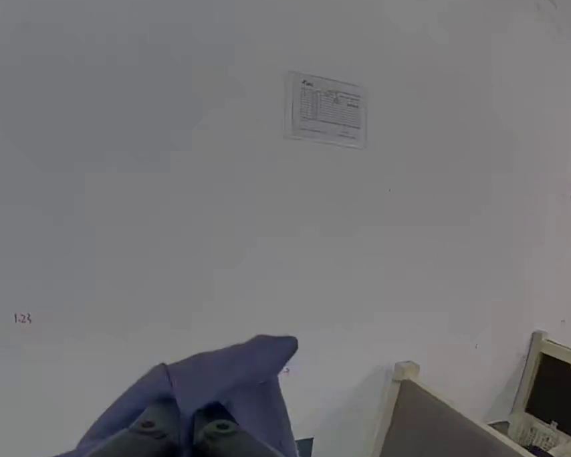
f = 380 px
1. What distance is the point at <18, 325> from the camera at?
0.641 m.
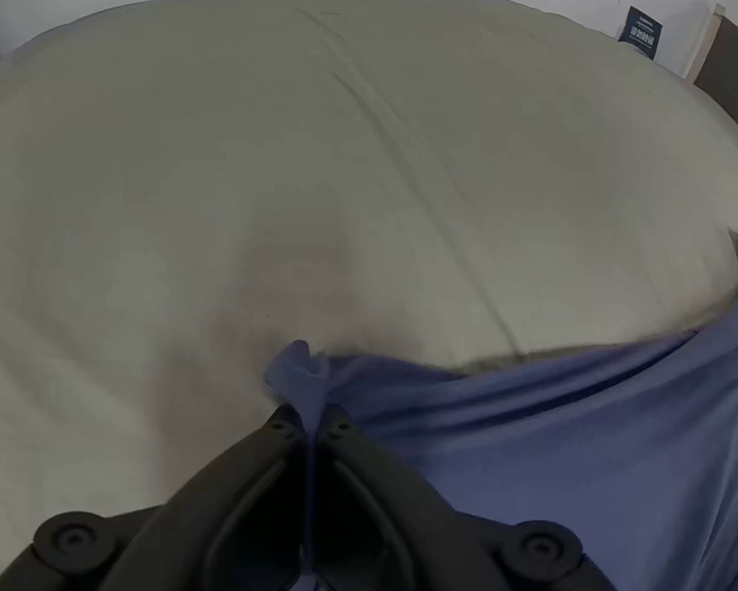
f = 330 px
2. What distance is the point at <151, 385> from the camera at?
0.109 m.
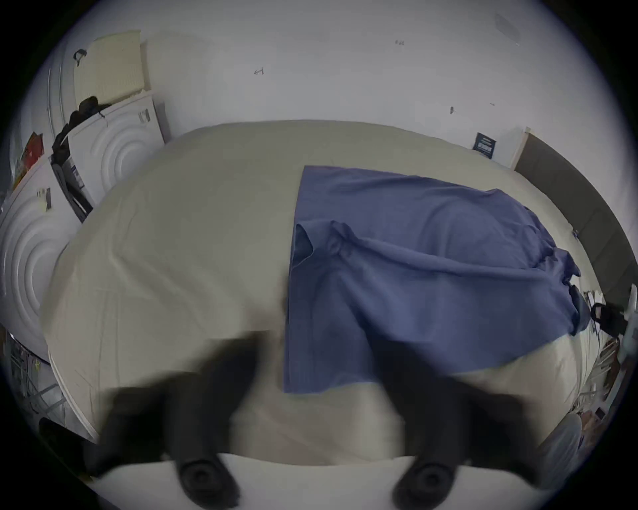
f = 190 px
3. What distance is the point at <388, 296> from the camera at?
0.174 m.
